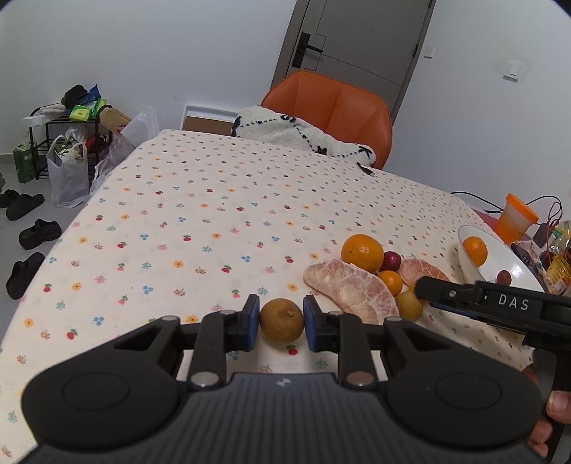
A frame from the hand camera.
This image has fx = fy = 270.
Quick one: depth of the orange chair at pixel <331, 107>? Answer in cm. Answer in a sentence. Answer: Seen from the camera, the orange chair at pixel <331, 107> lies at a depth of 88.0 cm.
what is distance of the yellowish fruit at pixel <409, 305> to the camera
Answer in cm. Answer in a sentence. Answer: Measured from the camera, the yellowish fruit at pixel <409, 305> is 19.5 cm away.
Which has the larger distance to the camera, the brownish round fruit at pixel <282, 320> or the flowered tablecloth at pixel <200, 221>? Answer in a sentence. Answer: Comparing the flowered tablecloth at pixel <200, 221> and the brownish round fruit at pixel <282, 320>, the more distant object is the flowered tablecloth.
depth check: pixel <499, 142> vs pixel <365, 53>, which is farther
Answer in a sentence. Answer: As for pixel <499, 142> and pixel <365, 53>, the farther away is pixel <365, 53>.
